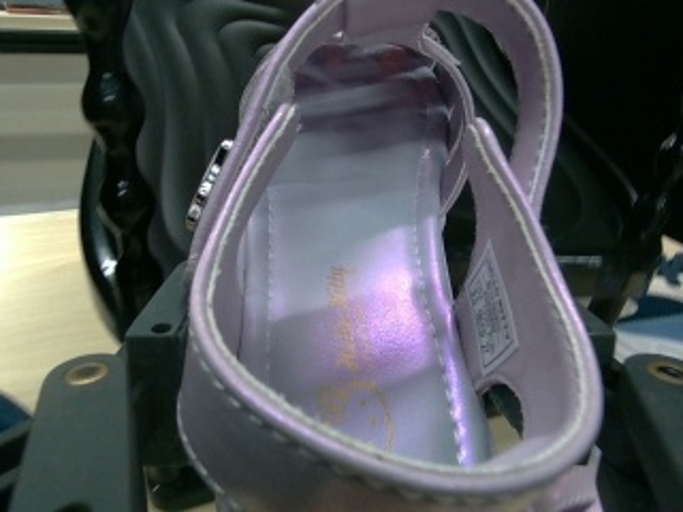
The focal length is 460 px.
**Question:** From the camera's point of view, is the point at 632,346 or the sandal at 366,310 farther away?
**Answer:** Checking the sandal at 366,310 against the point at 632,346, the farther from the camera turns out to be the point at 632,346.

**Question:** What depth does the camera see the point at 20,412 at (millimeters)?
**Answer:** The point at 20,412 has a depth from the camera of 149 millimeters.

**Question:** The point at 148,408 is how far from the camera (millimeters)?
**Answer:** From where the picture was taken, the point at 148,408 is about 74 millimeters away.

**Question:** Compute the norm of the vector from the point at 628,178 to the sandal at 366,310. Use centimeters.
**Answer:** The point at 628,178 and the sandal at 366,310 sit about 22.3 centimeters from each other.

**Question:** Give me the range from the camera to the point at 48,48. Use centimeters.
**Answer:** Relative to the camera, the point at 48,48 sits at a depth of 121.5 centimeters.

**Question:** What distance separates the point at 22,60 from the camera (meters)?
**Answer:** The depth of the point at 22,60 is 1.192 meters.

